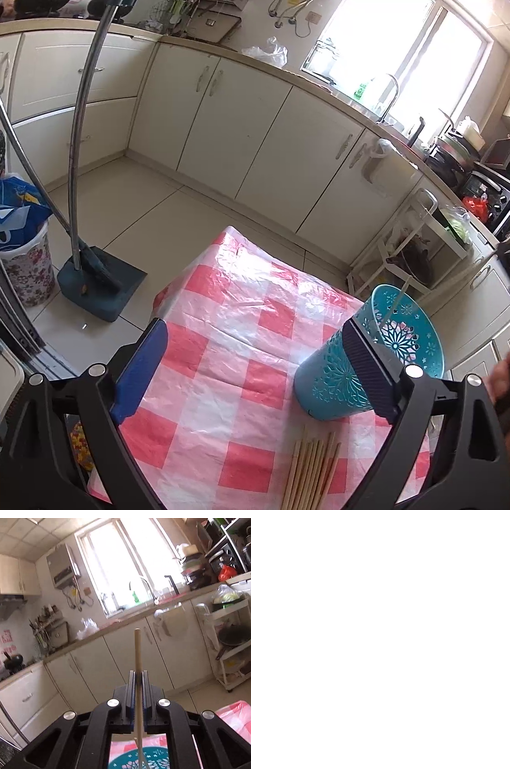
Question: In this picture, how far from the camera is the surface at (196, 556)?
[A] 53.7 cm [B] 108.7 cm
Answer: B

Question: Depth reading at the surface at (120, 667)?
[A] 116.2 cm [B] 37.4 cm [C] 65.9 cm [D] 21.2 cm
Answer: A

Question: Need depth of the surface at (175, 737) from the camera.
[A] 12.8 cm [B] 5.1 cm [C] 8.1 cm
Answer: B

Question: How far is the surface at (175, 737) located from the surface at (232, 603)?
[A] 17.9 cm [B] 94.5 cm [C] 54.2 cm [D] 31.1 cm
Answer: B

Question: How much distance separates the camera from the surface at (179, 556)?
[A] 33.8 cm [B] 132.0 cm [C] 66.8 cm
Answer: B

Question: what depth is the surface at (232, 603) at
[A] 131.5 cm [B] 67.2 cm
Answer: B

